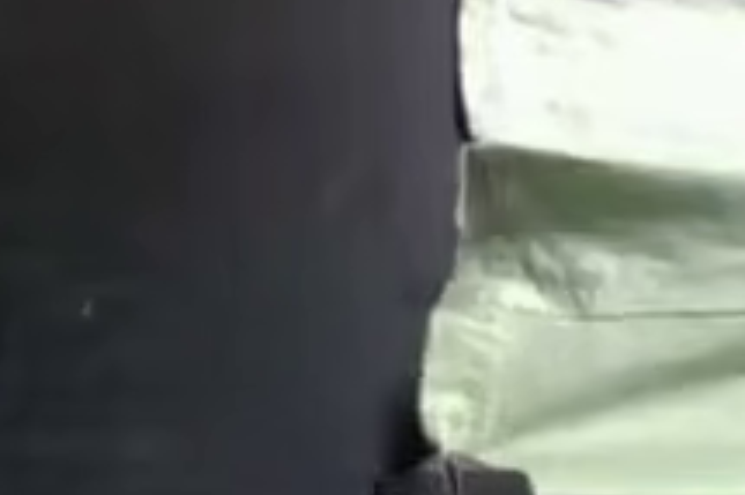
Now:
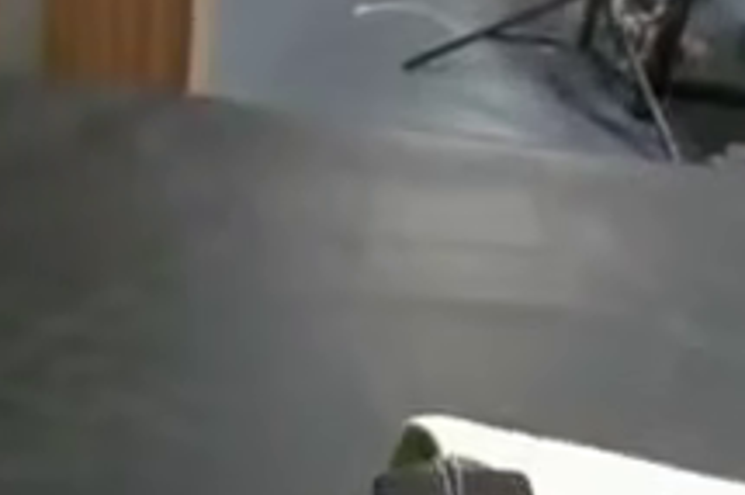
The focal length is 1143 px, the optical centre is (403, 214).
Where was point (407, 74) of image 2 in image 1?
hidden
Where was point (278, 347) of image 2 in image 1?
[426, 5]
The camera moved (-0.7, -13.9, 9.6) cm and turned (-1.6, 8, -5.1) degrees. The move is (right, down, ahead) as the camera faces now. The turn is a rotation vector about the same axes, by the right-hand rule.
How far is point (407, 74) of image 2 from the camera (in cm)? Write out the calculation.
Same point in image 1: hidden, so can't triangulate
Depth by eye: about 235.7 cm
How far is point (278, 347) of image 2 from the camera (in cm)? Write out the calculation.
Same point in image 1: (426, 5)
Lens distortion: small
Corrected for the turn = (426, 5) rotated by (1.6, -8, 5.1) degrees = (286, -34)
Parallax in y = -34 - 347 = -381 px
Pixels from centre = -34 - 214 = -248 px
Depth = (focal length * move down - pixels from centre * move ahead) / parallax = (1143 * (-13.9) - (-248) * 9.6) / (-381) = (-15887.7 - (-2380.8)) / (-381) = -13506.9 / (-381) = 35.5 cm
